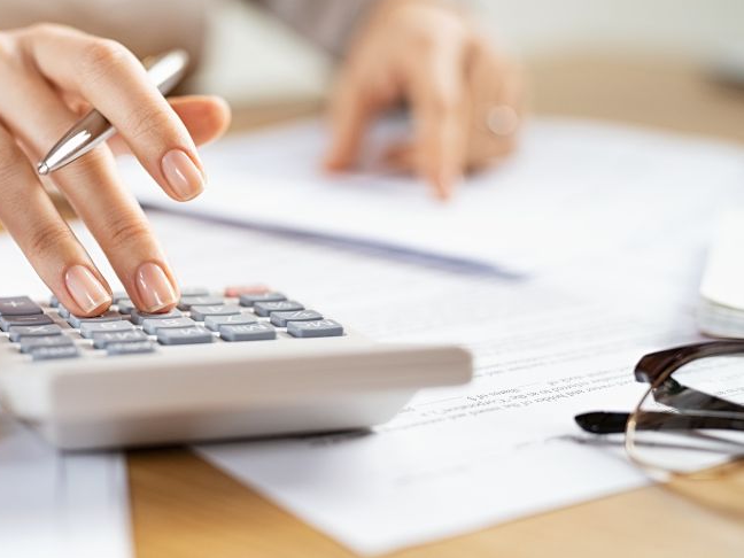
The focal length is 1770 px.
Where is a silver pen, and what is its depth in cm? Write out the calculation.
Pixel: (100, 125)
Endpoints: (39, 172), (186, 53)
Apparent span = sqrt((186 - 39)**2 + (172 - 53)**2) = 189 px
Physical span ~ 5.7 cm
Distance from the camera = focal length * physical span / apparent span = 1770 * 5.7 / 189 = 53.4 cm
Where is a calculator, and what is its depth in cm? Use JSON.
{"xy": [194, 369], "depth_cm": 42.1}
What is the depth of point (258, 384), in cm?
42.3
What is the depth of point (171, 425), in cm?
43.2
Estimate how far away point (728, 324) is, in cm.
55.4
